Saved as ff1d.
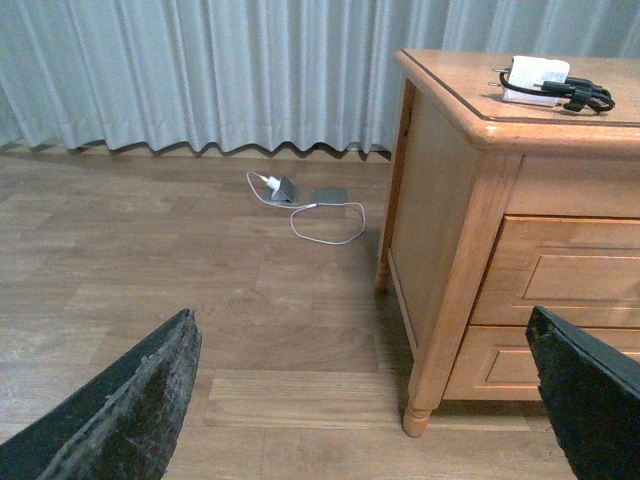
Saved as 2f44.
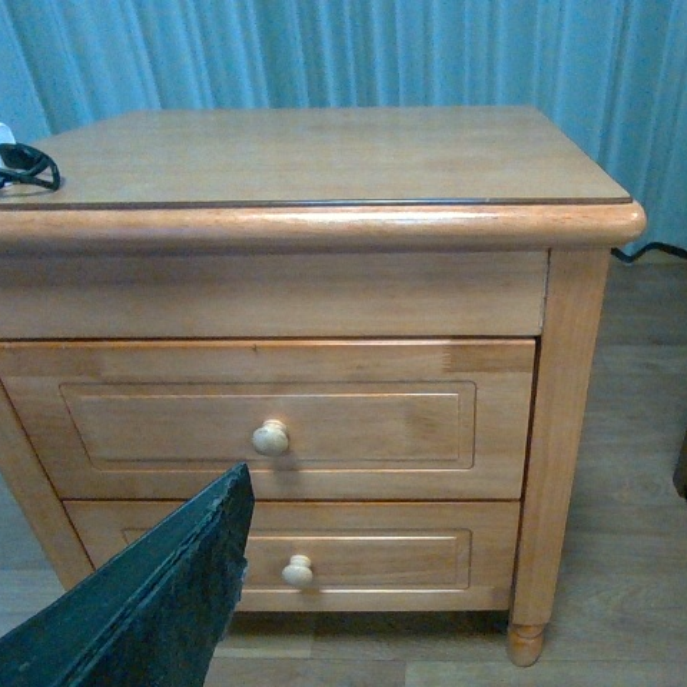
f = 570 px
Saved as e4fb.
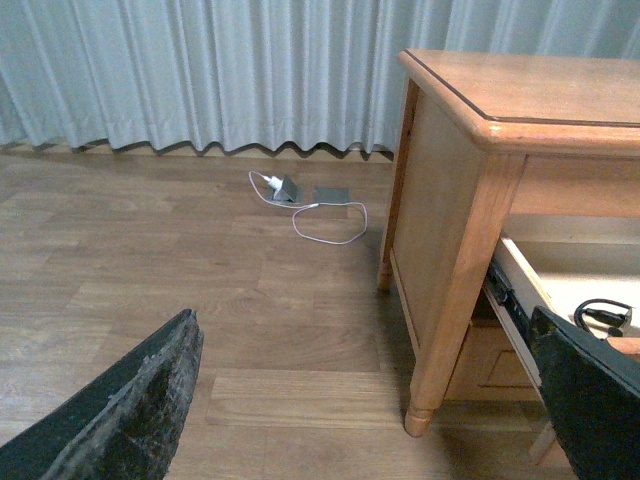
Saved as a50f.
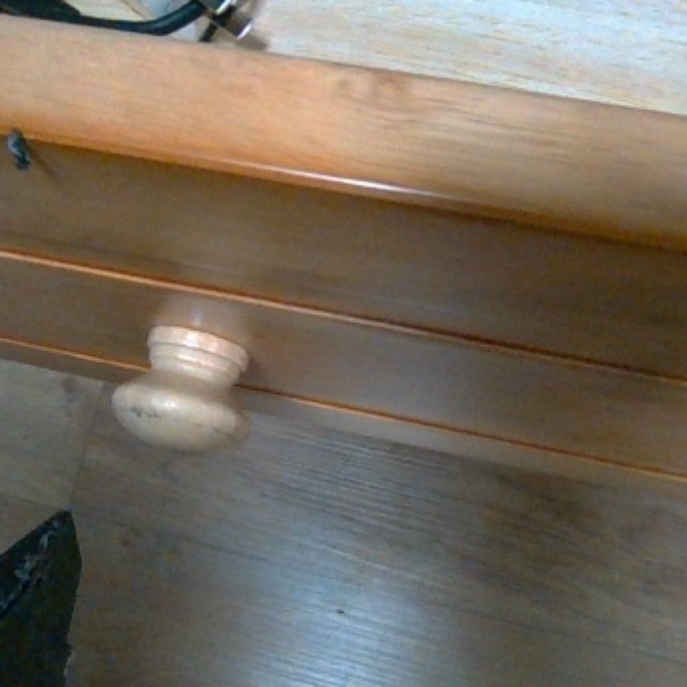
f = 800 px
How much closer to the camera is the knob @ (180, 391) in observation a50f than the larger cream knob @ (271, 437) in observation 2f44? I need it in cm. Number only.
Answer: 26.6
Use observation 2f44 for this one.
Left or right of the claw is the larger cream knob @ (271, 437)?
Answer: left
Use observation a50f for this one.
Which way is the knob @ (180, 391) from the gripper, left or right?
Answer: left
